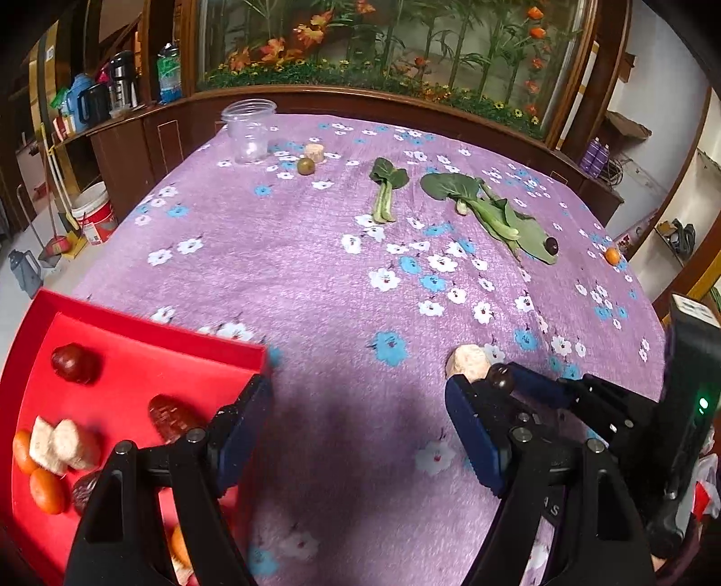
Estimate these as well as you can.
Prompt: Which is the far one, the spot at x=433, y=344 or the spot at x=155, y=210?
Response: The spot at x=155, y=210

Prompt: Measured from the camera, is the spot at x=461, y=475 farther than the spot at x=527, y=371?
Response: No

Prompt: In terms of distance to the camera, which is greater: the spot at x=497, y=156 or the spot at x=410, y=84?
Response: The spot at x=410, y=84

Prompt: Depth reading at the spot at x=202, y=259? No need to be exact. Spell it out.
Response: Twenty-two centimetres

